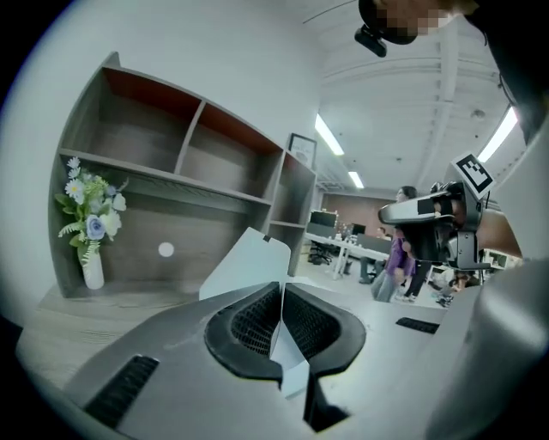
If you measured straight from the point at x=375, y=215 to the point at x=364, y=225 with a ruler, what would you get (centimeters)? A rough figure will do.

57 cm

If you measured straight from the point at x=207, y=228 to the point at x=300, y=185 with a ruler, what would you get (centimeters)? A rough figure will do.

51 cm

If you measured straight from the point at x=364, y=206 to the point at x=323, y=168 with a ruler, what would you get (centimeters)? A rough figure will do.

230 cm

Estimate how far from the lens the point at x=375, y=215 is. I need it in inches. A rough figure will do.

169 in

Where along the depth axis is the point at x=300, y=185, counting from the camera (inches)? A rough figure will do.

27 in

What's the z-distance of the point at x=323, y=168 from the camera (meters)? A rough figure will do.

4.01 m

